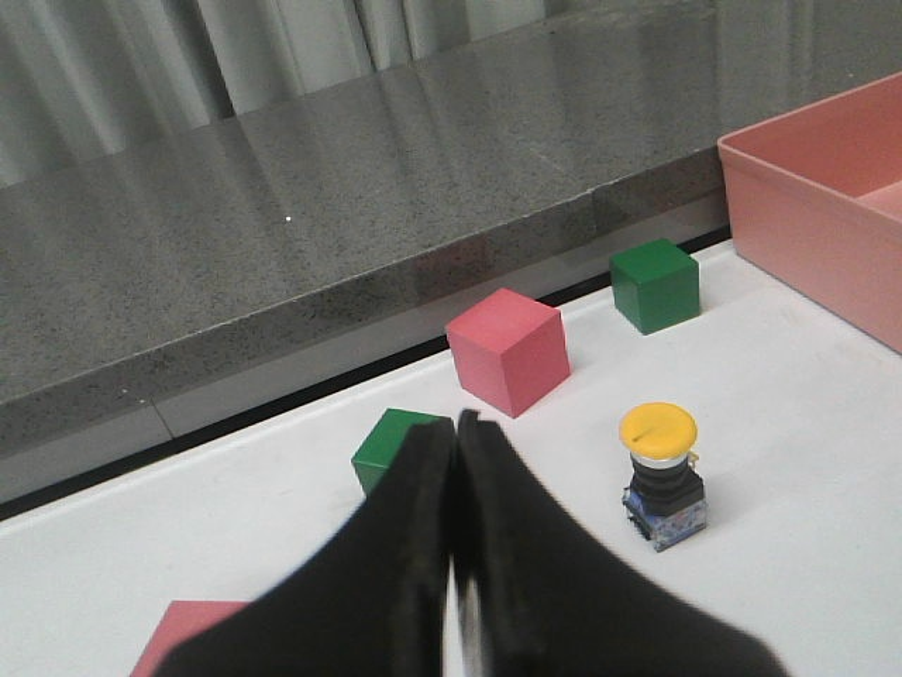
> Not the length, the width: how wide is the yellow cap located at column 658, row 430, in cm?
3.7
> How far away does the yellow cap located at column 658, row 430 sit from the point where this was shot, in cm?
34.9
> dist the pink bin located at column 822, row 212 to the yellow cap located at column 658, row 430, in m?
0.221
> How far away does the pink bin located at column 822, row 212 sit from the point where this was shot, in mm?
463
